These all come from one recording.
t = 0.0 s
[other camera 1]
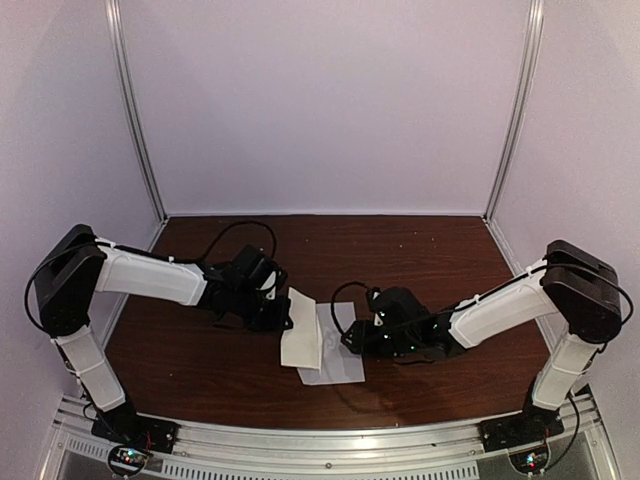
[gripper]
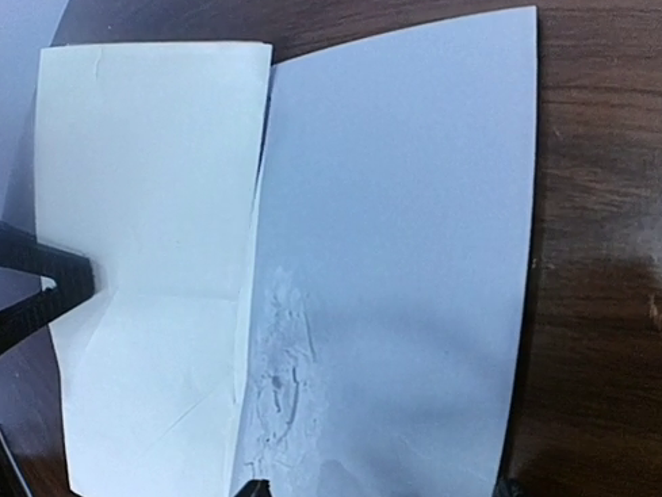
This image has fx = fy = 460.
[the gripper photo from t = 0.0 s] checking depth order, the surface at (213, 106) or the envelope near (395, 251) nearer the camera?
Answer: the envelope near (395, 251)
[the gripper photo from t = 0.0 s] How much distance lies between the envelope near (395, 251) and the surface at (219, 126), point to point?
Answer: 81 mm
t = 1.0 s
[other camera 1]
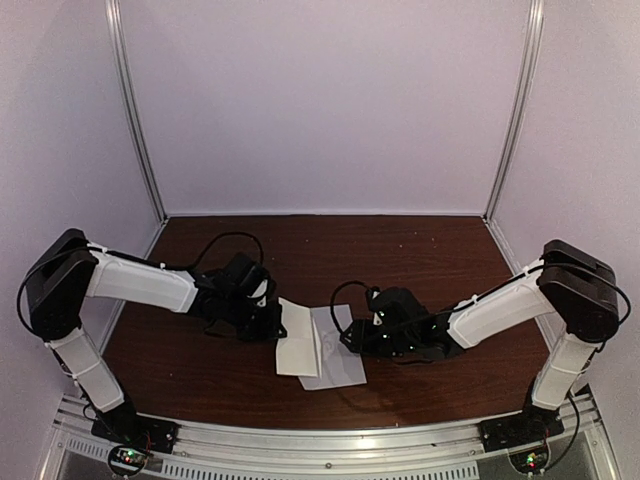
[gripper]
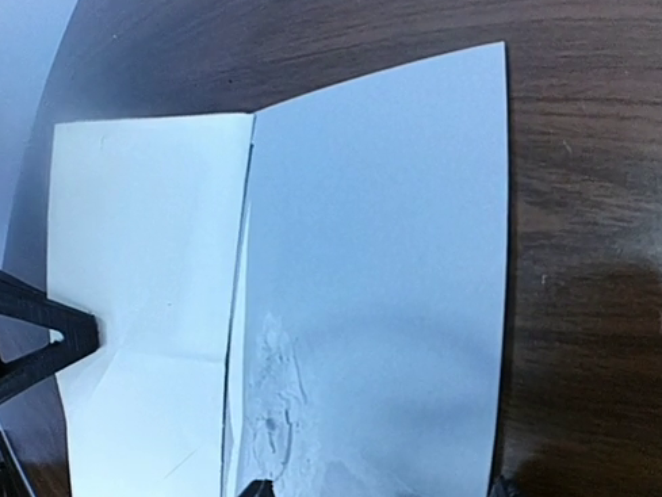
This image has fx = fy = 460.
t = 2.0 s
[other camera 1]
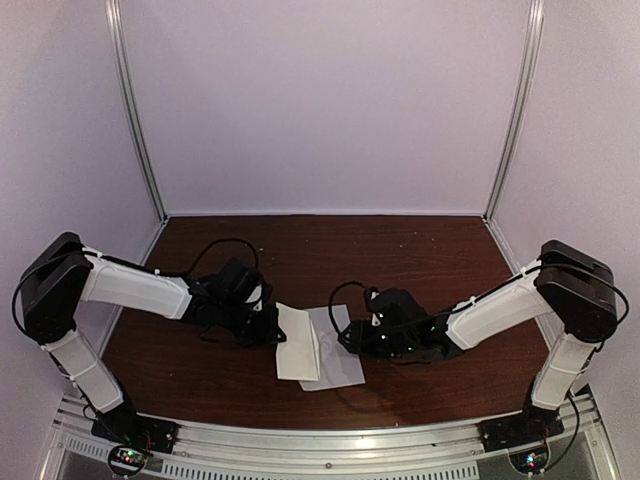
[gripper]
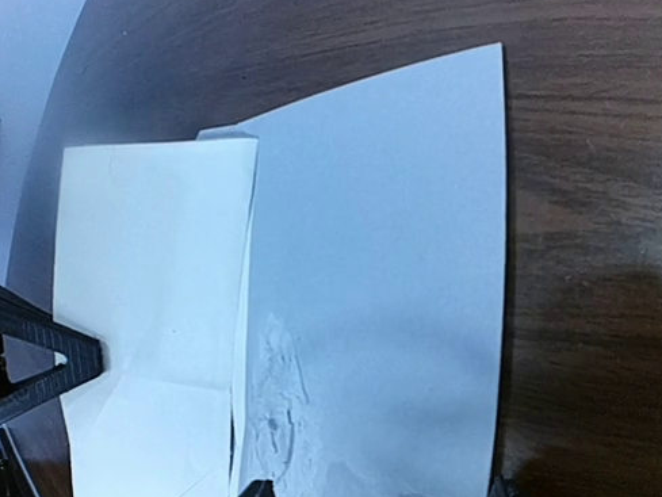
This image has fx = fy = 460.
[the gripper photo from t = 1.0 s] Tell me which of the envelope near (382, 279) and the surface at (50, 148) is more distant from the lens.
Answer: the surface at (50, 148)
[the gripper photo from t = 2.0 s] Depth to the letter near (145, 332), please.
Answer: 170 mm
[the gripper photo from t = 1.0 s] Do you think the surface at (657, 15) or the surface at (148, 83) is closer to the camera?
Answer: the surface at (657, 15)
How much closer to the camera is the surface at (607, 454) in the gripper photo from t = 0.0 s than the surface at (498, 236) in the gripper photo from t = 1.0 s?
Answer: 24 mm
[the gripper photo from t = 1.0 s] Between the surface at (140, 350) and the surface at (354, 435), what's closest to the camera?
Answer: the surface at (354, 435)
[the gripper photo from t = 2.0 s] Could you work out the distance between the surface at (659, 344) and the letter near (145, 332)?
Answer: 169 mm
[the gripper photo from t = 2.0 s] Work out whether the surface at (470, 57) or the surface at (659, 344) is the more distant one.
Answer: the surface at (470, 57)
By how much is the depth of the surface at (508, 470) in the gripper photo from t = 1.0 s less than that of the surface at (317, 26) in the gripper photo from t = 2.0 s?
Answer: 71 mm
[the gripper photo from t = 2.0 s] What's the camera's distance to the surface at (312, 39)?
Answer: 161 mm
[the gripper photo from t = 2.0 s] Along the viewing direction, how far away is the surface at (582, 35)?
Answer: 94 mm
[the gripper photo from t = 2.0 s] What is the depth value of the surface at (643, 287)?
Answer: 78 mm
